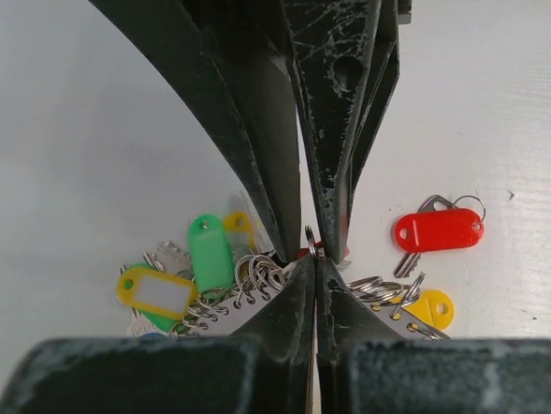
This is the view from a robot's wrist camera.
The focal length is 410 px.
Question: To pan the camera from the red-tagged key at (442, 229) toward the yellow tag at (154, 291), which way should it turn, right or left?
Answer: left

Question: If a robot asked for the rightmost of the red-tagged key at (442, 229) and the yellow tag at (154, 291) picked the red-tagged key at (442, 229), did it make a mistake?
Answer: no

